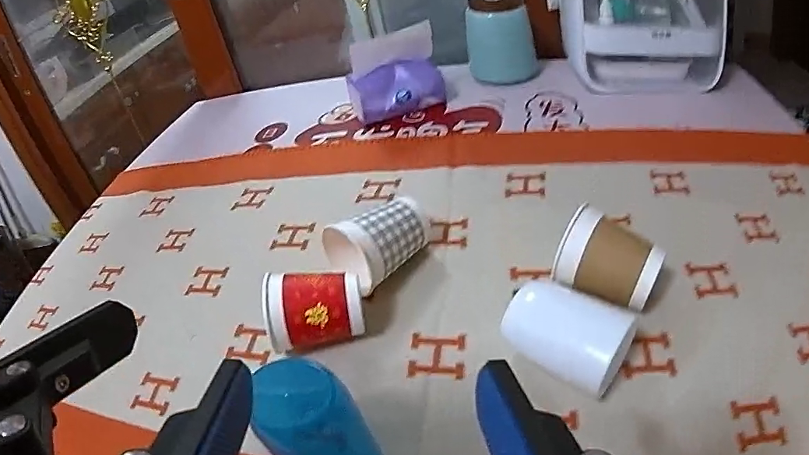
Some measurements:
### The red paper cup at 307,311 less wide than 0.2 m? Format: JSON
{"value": true}

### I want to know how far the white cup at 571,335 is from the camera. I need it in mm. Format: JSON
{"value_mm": 305}

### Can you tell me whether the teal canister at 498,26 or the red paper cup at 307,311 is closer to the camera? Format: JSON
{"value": "red paper cup"}

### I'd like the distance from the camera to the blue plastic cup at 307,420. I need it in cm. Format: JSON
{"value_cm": 25.3}

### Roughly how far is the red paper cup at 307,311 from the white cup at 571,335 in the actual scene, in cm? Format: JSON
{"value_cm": 20.5}

